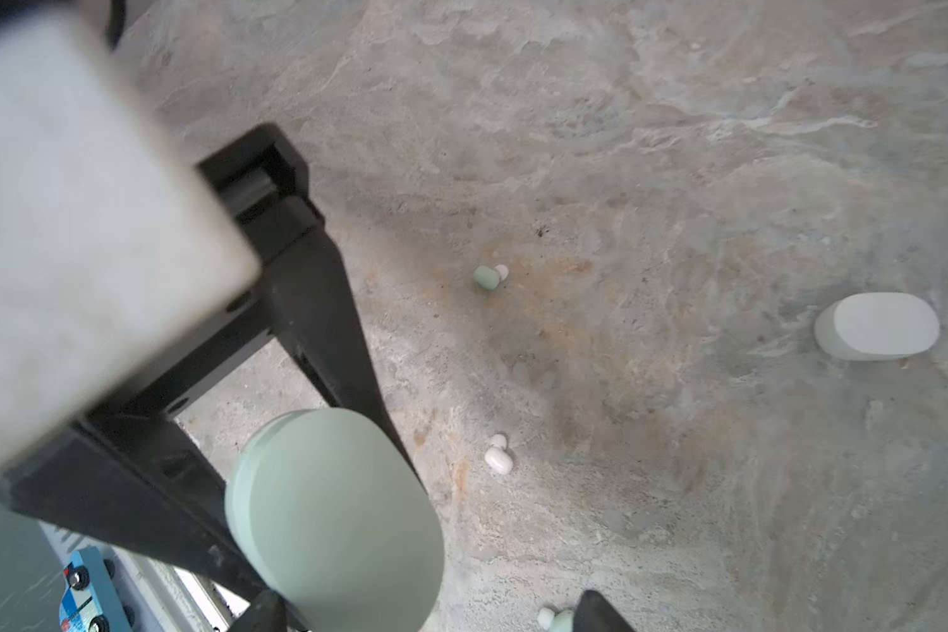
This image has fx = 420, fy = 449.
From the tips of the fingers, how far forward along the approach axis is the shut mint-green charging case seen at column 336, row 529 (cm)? 1.7
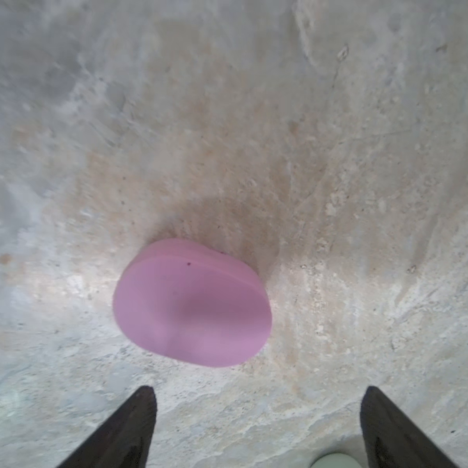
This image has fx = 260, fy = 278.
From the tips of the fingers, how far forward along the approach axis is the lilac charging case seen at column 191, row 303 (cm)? 1.5
